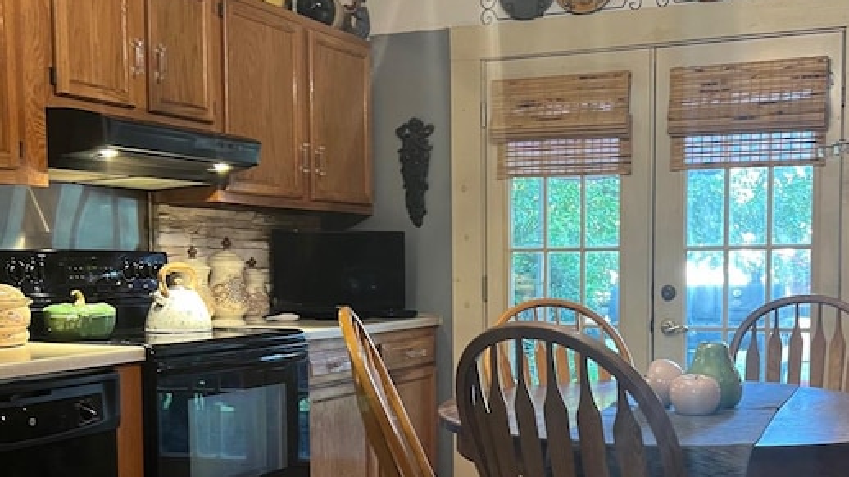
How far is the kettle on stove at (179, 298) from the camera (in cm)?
342.8
